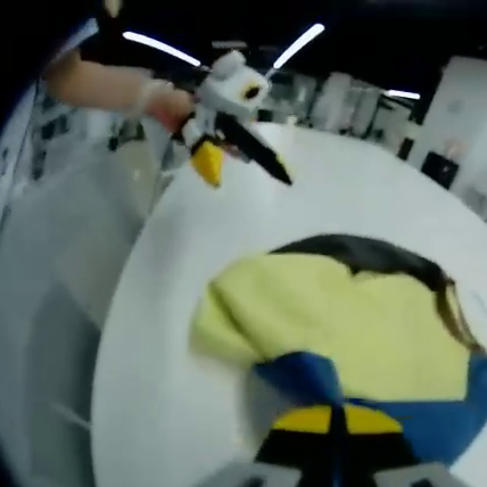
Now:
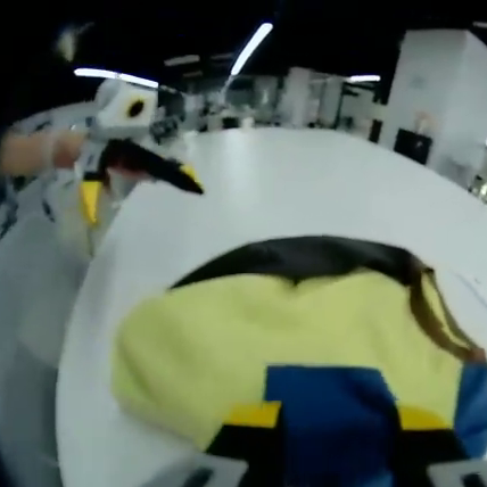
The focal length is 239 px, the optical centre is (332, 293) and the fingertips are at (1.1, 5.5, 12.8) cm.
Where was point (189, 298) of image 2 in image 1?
[281, 264]
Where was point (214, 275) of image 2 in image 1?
[302, 251]
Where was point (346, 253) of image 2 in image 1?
[394, 257]
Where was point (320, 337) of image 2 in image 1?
[374, 315]
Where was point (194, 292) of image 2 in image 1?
[285, 260]
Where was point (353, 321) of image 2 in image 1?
[396, 309]
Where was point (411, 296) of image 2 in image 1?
[436, 299]
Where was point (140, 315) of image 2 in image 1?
[237, 269]
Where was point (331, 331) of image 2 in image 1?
[382, 312]
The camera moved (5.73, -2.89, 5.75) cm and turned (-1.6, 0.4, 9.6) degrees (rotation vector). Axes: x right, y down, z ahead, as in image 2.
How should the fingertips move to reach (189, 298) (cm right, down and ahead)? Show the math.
Same point in image 1: (281, 264)
Lens distortion: too large to triangulate
Depth ≈ 16.2 cm
Right of the camera ≈ -11.1 cm
Down from the camera ≈ 0.4 cm
Offset = (right, down, depth) − fingertips = (-11.1, 0.4, 16.2) − (1.1, 5.5, 12.8) = (-12.2, -5.1, 3.4) cm
Between the fingers? no
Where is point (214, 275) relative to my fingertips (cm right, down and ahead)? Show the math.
Same point in image 1: (302, 251)
Lens distortion: too large to triangulate
Depth ≈ 18.9 cm
Right of the camera ≈ -10.2 cm
Down from the camera ≈ -1.5 cm
Offset = (right, down, depth) − fingertips = (-10.2, -1.5, 18.9) − (1.1, 5.5, 12.8) = (-11.3, -7.0, 6.1) cm
Between the fingers? no
